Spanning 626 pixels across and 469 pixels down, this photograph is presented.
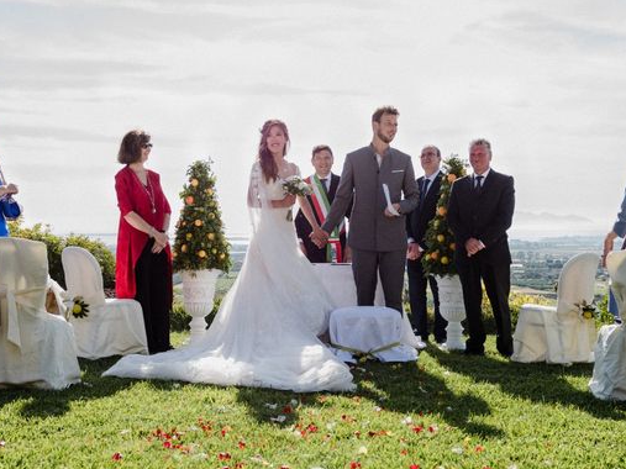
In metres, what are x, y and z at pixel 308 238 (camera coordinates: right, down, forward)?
(-0.07, 0.06, 10.92)

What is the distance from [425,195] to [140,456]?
6.47m

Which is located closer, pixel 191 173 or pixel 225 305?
pixel 225 305

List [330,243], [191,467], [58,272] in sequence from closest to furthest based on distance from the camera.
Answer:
[191,467]
[330,243]
[58,272]

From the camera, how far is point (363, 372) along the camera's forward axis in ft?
24.9

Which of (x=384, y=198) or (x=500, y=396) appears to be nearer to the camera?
(x=500, y=396)

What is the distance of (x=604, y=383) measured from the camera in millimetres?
6344

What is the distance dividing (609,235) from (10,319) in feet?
17.7

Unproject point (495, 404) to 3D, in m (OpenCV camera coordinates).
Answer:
(1.44, 1.34, 6.09)

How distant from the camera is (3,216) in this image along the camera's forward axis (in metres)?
7.82

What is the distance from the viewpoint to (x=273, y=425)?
5.29 meters

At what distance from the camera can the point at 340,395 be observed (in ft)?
21.1

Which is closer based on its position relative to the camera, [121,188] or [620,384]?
[620,384]

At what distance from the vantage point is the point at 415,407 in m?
5.93

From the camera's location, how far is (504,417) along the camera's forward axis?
219 inches

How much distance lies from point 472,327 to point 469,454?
15.3 feet

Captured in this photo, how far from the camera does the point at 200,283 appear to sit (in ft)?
35.6

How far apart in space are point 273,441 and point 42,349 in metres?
2.82

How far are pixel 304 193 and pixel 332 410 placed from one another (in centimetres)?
306

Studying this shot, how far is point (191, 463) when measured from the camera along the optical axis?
4338 mm

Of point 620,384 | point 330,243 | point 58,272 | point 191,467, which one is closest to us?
point 191,467

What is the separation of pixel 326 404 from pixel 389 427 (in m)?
0.94

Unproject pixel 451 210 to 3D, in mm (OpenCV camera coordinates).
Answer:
(1615, -281, 8999)
